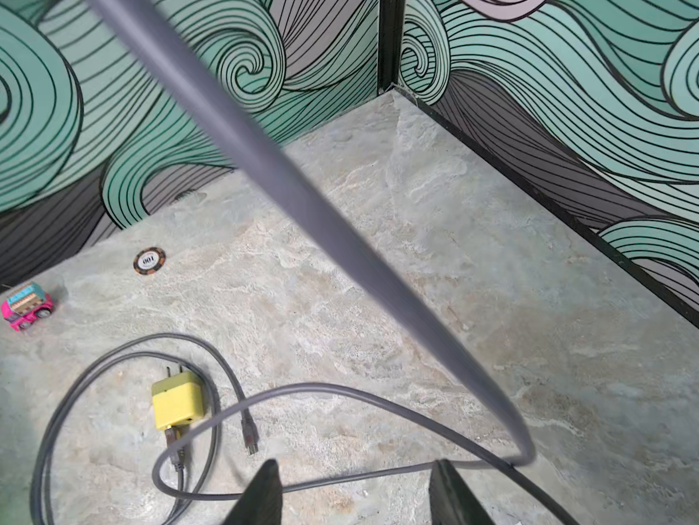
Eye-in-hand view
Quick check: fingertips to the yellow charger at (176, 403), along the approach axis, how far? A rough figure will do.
0.19 m
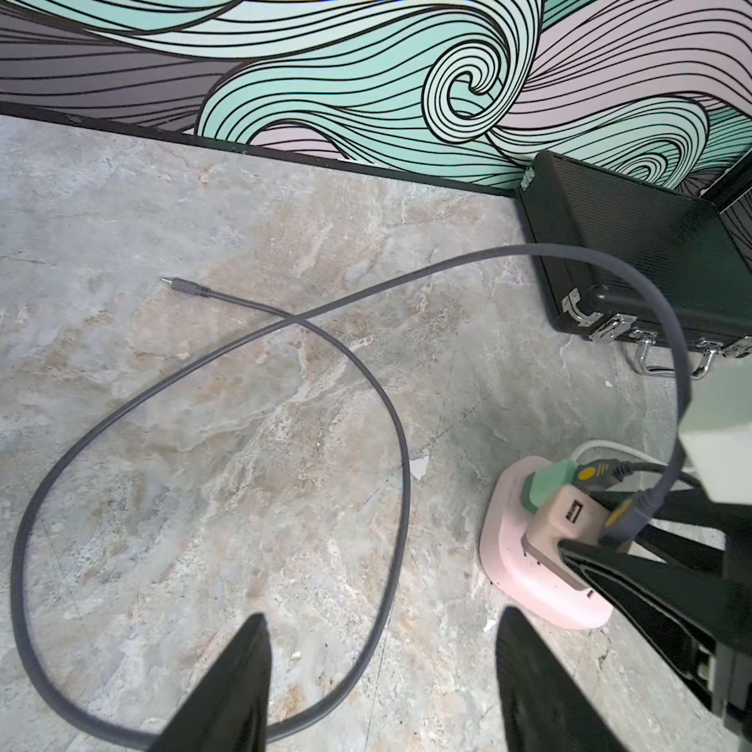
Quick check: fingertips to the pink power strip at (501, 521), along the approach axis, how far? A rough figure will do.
0.16 m
